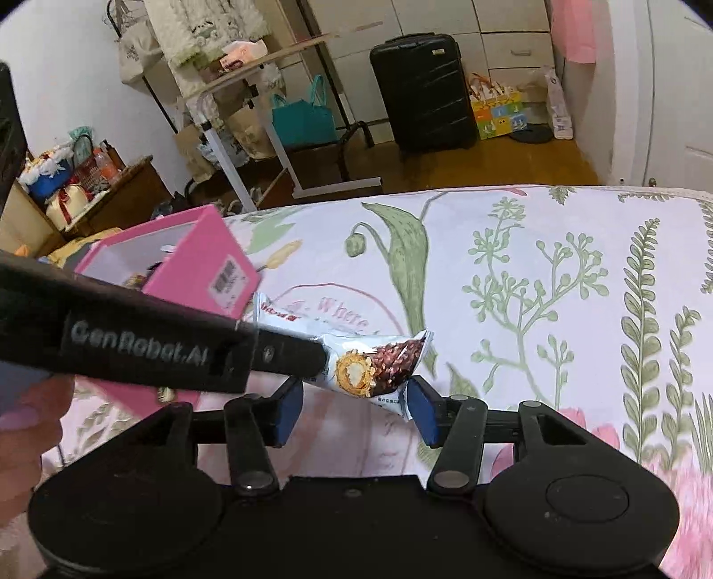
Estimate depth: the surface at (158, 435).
7.3 cm
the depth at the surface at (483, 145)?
127.8 cm
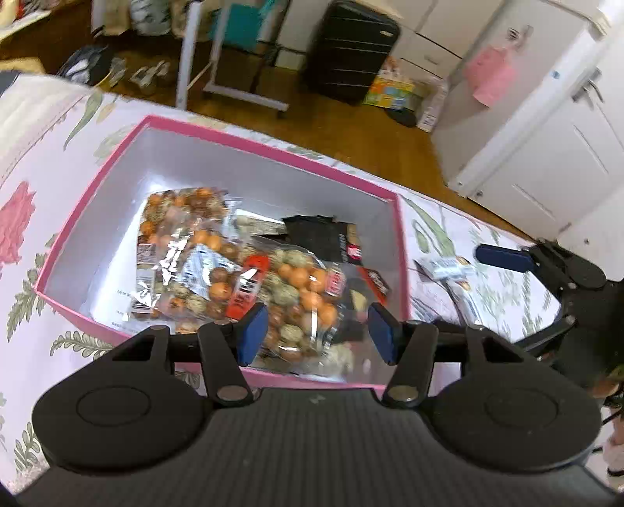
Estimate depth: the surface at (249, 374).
16.3 cm
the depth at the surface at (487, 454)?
3.6 cm
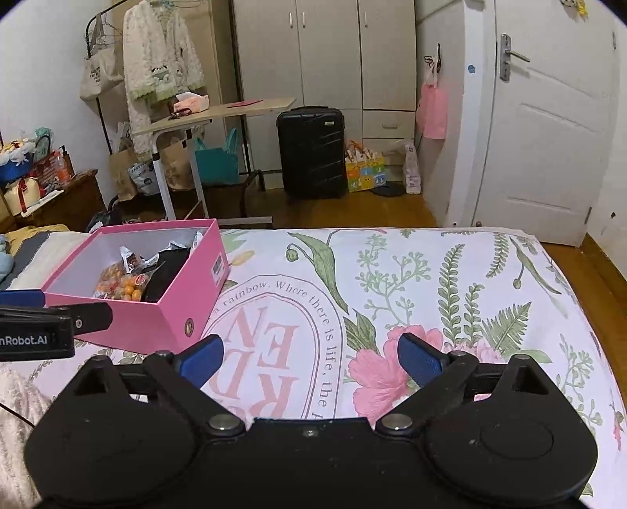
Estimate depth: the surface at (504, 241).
51.9 cm
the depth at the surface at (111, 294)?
37.2 cm
